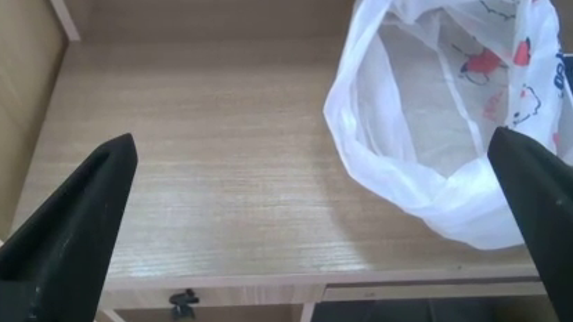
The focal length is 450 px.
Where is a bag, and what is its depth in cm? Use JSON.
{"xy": [451, 72], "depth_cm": 57.0}
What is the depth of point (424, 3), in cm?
56.9
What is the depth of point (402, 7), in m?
0.572
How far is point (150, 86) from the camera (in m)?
0.554
